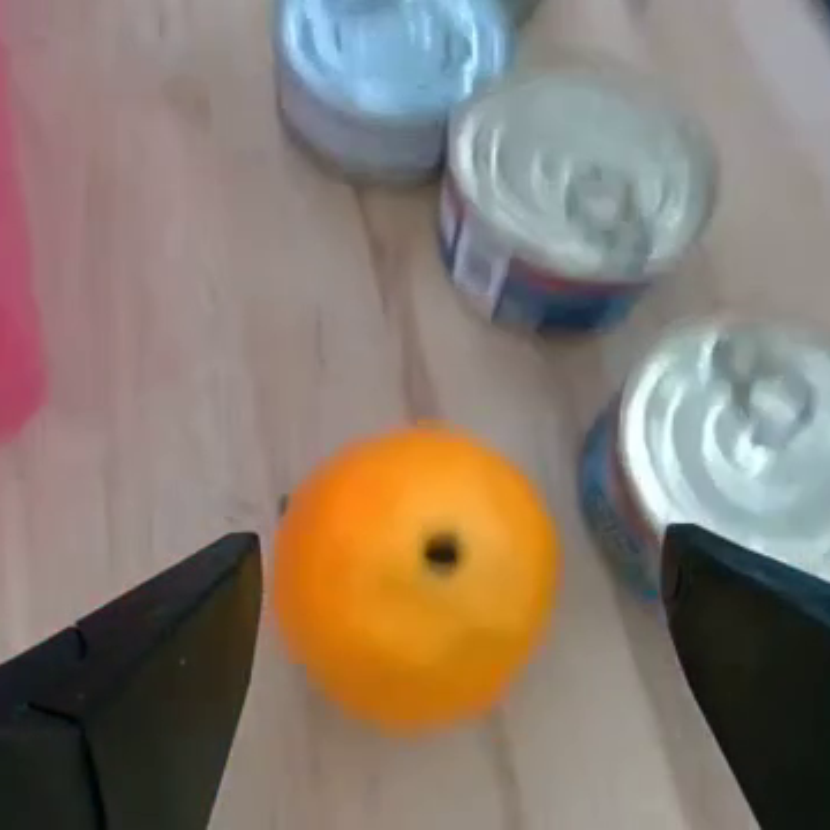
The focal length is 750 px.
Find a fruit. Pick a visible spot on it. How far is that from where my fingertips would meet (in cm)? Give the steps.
Where the fingertips would meet: pixel (455, 553), depth ≈ 11.0 cm
Fruit: pixel (413, 566), depth ≈ 14.9 cm
Forward = object depth - fingertip depth = 14.9 - 11.0 = 3.9 cm
Right of the fingertips ≈ -0.5 cm
Down from the fingertips ≈ 0.9 cm
Total distance = sqrt(forward^2 + right^2 + down^2) = sqrt(3.9^2 + (-0.5)^2 + 0.9^2) = 4.0 cm
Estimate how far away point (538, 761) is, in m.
0.202
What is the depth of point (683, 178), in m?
0.236
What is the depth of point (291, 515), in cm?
16.7
